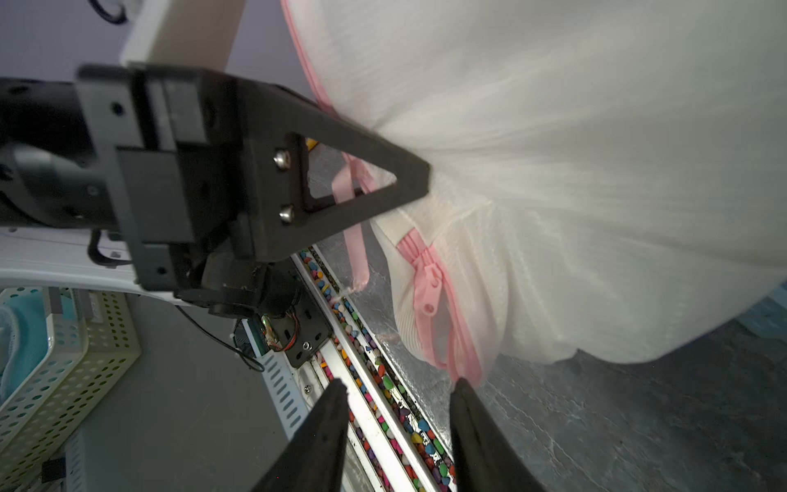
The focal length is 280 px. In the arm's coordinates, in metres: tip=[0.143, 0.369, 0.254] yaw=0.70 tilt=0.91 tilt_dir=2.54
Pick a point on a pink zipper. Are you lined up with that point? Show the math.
Pink zipper: pixel (430, 276)
Spot straight below the gripper: (466, 375)
Gap right in the image ~ 0.008 m (measured parallel to the ground, though from here the point appears left of the landing spot)
Gap up in the image ~ 0.047 m
Image right, in the arm's axes = (cos(yaw), sin(yaw)) = (cos(0.70), sin(0.70)) = (0.765, 0.644)
Image up, in the arm's axes = (-sin(yaw), cos(yaw)) = (-0.644, 0.765)
Move = gap right * image right + gap up * image up = 0.008 * (0.765, 0.644) + 0.047 * (-0.644, 0.765) = (-0.024, 0.041) m
Target = tip + move = (0.143, 0.369) + (-0.024, 0.041) = (0.119, 0.410) m
Length of the move = sqrt((-0.024)**2 + 0.041**2) = 0.048 m
Lined up (within 0.02 m)? 0.048 >= 0.02, so no
